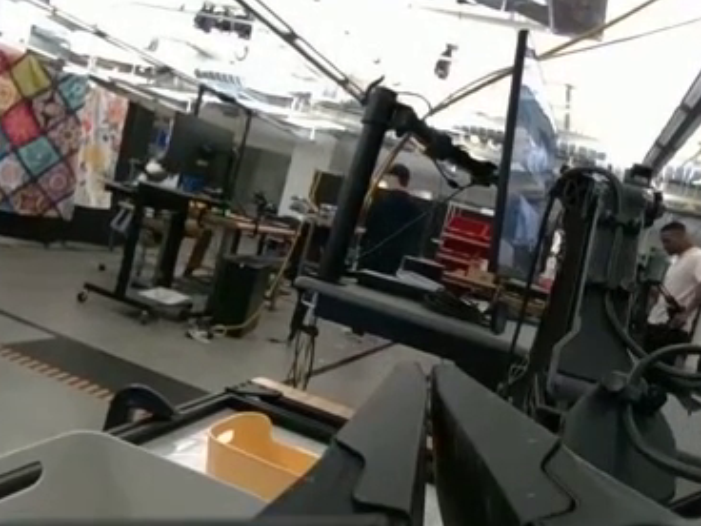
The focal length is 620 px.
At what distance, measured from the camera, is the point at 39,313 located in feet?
12.940

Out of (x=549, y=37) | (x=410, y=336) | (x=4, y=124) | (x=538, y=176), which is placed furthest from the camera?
(x=4, y=124)

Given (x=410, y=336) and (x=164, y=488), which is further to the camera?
(x=410, y=336)

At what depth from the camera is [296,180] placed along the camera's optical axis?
540.3 centimetres

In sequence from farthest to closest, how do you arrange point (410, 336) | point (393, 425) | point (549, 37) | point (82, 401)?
point (549, 37)
point (82, 401)
point (410, 336)
point (393, 425)

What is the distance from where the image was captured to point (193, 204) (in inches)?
185.21

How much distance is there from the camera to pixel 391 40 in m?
5.043

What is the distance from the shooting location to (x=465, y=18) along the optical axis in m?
4.547

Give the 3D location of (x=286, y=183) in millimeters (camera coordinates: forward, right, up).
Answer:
(5413, -550, 682)

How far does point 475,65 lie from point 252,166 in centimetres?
198.9

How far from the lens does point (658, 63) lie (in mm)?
3946

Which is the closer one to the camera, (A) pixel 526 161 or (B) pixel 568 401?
(B) pixel 568 401

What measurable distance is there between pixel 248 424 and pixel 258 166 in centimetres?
480.6

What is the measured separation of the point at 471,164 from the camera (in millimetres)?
1370

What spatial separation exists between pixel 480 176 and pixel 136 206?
3.658m

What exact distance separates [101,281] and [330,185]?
6.418ft

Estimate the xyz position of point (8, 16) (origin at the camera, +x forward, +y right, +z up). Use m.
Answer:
(5.386, -2.905, 2.095)

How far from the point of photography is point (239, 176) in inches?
202.77

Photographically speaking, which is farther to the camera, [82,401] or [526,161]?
[82,401]

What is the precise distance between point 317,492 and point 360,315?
108.3 centimetres

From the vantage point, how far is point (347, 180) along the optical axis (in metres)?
1.225

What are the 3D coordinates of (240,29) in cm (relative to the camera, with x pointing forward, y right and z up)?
(523.0, -90.8, 193.9)

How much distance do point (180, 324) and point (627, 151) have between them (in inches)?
147.70
